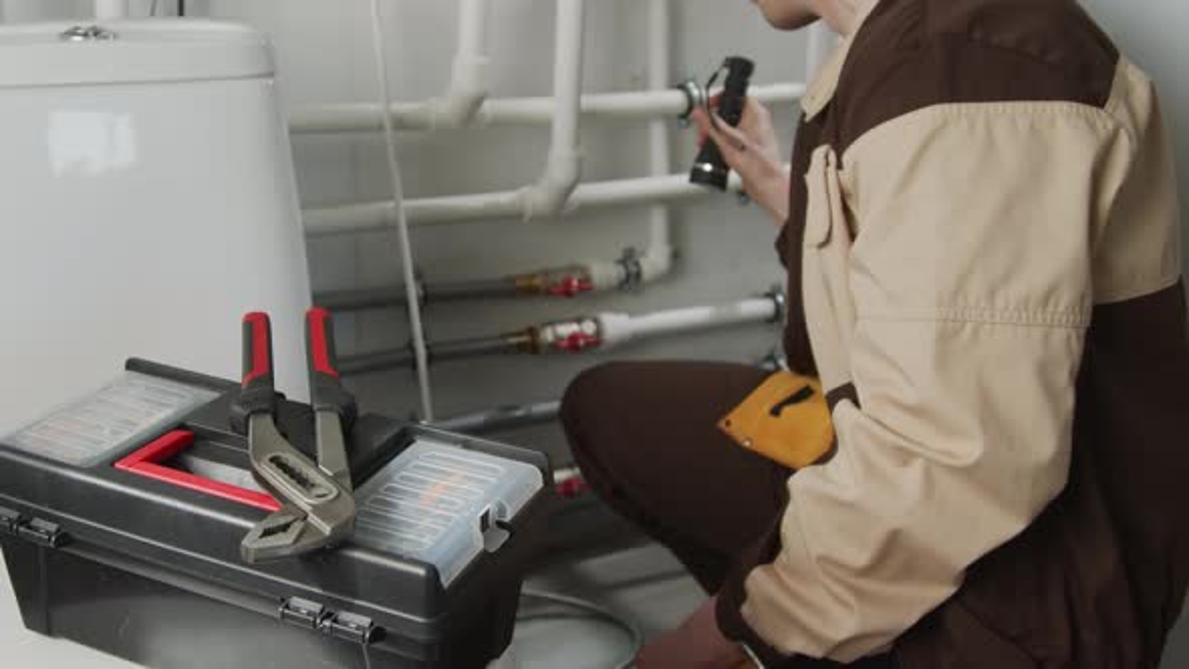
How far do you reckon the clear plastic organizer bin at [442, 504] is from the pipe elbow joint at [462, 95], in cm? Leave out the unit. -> 92.5
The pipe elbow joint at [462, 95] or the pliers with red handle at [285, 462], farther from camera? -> pipe elbow joint
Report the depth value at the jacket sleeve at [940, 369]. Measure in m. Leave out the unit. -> 1.481
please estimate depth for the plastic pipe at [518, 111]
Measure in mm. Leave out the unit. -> 2281
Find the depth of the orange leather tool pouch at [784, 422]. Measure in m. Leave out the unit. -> 1.968
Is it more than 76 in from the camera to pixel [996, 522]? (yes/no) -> No
